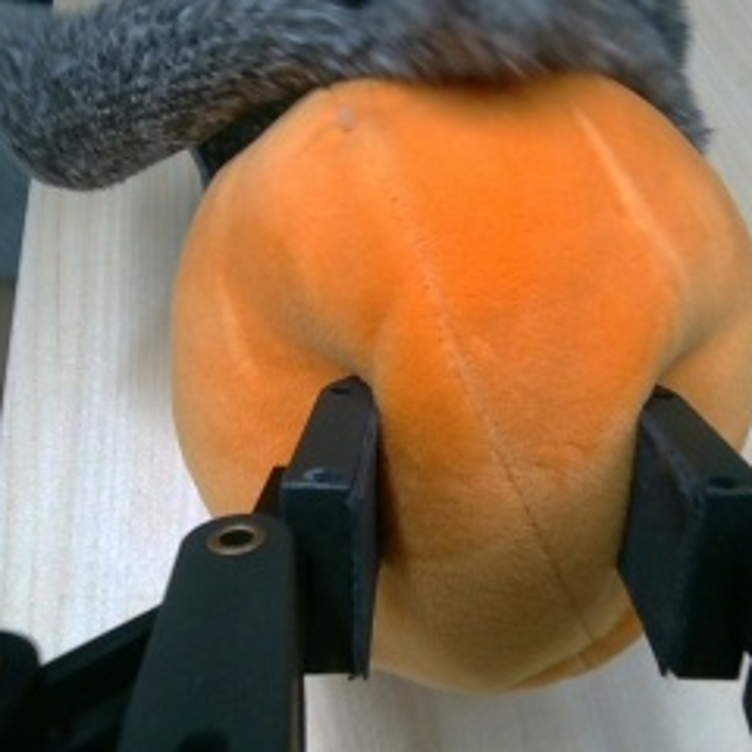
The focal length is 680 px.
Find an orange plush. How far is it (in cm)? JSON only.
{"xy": [468, 242], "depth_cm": 8.3}
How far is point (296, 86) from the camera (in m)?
0.12
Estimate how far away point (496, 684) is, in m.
0.09
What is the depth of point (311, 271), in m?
0.09
